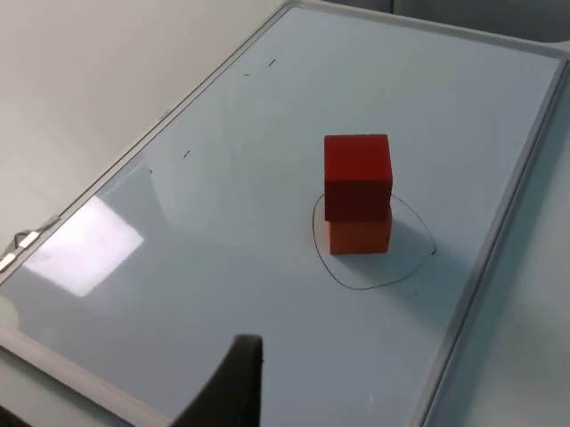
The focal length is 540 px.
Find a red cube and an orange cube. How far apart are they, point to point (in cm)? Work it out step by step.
Red cube: pixel (357, 159), depth ≈ 41.3 cm
Orange cube: pixel (349, 237), depth ≈ 45.4 cm
Difference across the image ≈ 6.0 cm
Depth difference = 45.4 - 41.3 = 4.1 cm
Straight-line distance = √(difference across the image² + depth difference²) = √(6.0² + 4.1²) = 7.3 cm
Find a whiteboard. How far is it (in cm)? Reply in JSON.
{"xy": [189, 253], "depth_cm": 49.0}
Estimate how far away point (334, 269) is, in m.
0.46
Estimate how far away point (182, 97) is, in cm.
65.1
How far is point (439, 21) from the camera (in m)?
0.80
